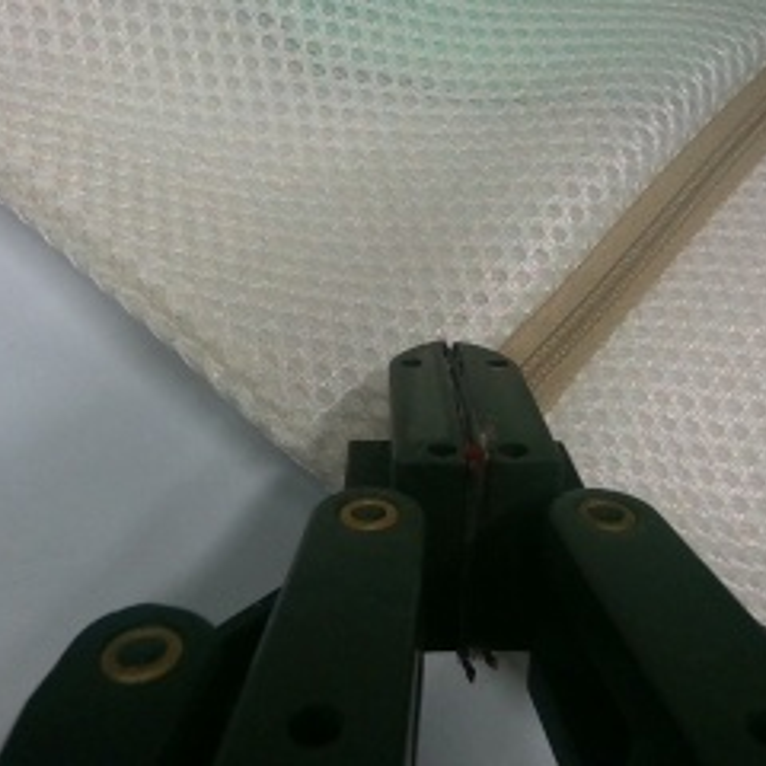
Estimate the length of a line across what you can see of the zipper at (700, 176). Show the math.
Real size ≈ 1.2 cm
Opposite edges: (674, 153), (724, 198)
Apparent size = sqrt((724 - 674)^2 + (198 - 153)^2) = 67 px
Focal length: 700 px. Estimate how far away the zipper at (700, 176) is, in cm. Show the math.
Distance from the camera = focal length * real size / apparent size = 700 * 1.2 / 67 = 12.5 cm
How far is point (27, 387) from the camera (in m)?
0.114
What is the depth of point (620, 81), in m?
0.138
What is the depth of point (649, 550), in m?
0.066
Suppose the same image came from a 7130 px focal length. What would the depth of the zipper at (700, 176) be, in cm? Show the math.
Distance from the camera = focal length * real size / apparent size = 7130 * 1.2 / 67 = 127.7 cm
